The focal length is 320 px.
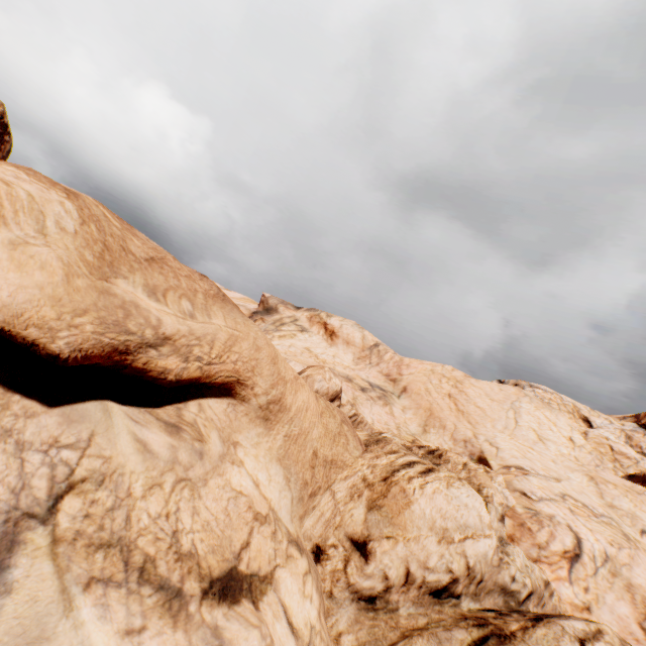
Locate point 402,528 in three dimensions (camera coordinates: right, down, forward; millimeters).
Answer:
(2137, 5540, 8711)

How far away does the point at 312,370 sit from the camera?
14781mm

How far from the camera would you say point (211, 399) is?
8086 mm

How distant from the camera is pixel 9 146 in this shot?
57781 millimetres

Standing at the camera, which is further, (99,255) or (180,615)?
(99,255)

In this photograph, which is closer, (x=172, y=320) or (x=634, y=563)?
(x=172, y=320)

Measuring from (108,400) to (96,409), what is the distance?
34 centimetres

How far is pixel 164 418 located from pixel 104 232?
4.12 metres

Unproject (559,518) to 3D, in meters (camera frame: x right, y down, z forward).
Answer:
(10.48, 8.65, 14.30)

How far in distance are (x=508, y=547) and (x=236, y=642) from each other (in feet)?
28.6

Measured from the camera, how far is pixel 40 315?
5.09 m

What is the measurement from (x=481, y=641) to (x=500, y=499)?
519 cm

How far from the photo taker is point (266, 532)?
723 centimetres

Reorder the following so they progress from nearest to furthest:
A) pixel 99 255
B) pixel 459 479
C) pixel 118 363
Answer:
pixel 118 363, pixel 99 255, pixel 459 479

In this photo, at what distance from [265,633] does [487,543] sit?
21.3 ft

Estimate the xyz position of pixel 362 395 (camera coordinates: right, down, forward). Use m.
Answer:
(2.87, 5.19, 23.25)

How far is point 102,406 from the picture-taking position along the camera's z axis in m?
6.41

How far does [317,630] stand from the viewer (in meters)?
6.68

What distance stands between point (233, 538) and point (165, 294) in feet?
17.6

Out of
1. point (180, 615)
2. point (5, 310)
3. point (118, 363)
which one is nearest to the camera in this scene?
point (180, 615)

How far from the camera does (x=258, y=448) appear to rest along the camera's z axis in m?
8.39

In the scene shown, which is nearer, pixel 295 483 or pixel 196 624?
pixel 196 624

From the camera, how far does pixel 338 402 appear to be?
15.9 metres
